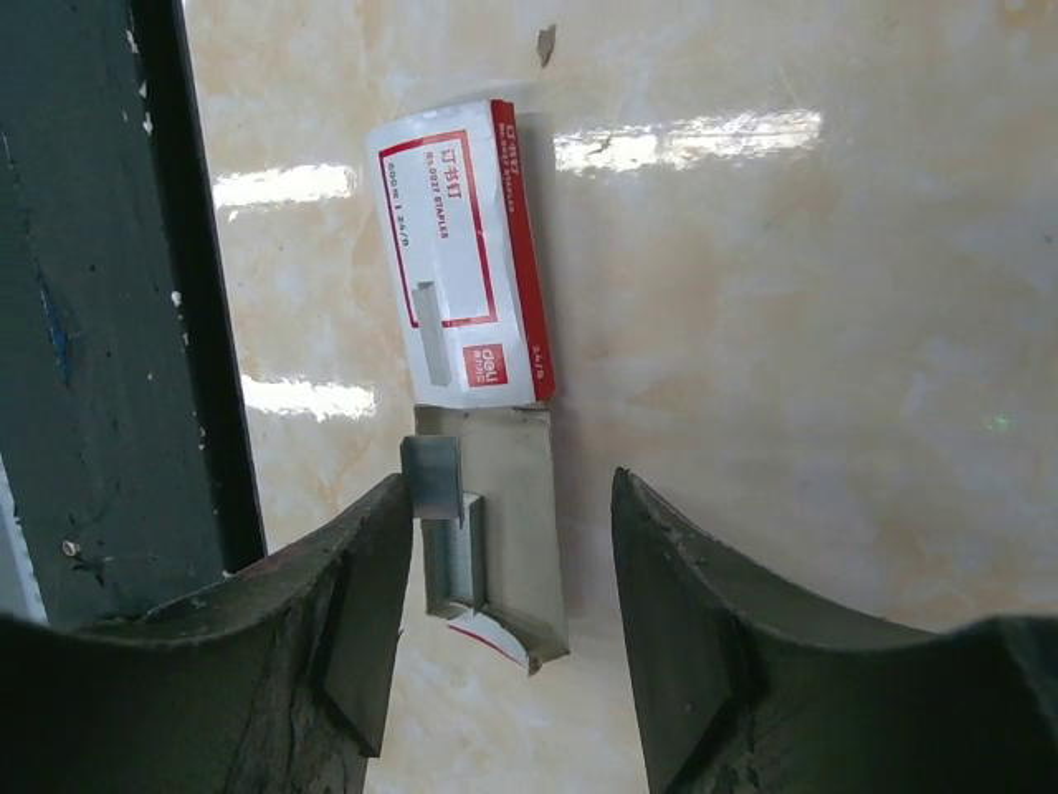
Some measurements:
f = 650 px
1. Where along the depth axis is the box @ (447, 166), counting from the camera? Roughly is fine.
14 centimeters.
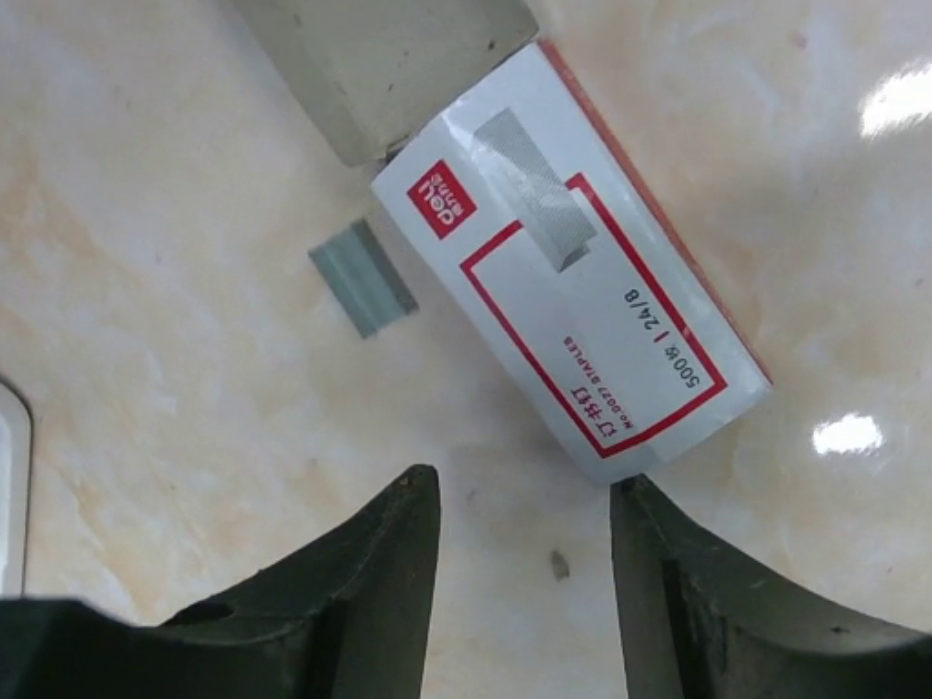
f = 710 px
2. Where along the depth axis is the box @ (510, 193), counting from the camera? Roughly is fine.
11 centimeters.
